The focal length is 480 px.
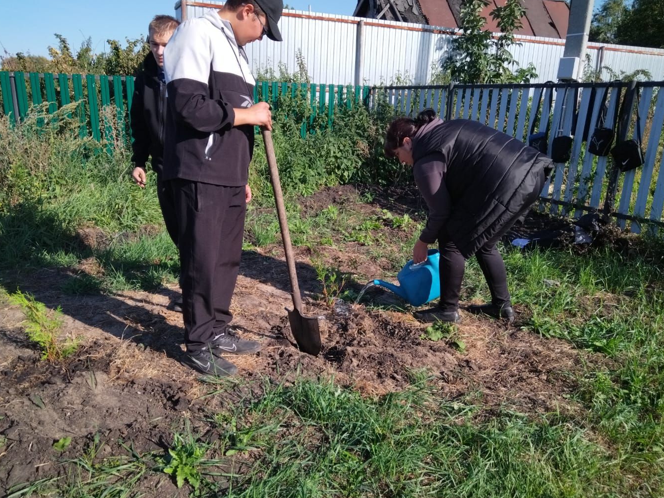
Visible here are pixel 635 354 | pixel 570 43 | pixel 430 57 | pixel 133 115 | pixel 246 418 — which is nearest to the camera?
pixel 246 418

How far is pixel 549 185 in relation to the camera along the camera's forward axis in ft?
19.2

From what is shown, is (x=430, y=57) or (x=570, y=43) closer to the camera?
(x=570, y=43)

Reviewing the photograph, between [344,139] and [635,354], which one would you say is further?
[344,139]

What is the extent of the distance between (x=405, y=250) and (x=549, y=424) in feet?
8.52

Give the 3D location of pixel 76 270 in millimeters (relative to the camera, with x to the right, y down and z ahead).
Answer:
(-2147, 180, 3984)

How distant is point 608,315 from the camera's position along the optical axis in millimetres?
3305

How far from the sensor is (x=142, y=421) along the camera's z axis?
2.13 metres

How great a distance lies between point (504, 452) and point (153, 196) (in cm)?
471

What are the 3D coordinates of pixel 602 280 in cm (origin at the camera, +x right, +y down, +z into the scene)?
(210, 24, 380)

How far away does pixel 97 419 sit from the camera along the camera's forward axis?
213 centimetres

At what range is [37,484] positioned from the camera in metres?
1.75

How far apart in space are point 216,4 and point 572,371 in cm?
1067

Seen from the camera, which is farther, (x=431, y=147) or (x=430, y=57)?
(x=430, y=57)

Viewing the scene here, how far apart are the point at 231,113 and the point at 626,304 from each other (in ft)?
9.85

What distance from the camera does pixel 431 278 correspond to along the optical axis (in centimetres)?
332

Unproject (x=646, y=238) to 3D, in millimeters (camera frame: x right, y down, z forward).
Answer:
(2899, -100, 4517)

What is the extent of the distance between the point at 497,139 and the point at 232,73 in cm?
166

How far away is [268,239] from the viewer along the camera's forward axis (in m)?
4.88

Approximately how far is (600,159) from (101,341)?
4.99 m

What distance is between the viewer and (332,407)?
7.27 feet

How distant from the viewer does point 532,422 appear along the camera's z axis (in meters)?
2.23

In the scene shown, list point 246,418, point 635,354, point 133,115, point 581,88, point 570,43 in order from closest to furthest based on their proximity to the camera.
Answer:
point 246,418
point 635,354
point 133,115
point 581,88
point 570,43
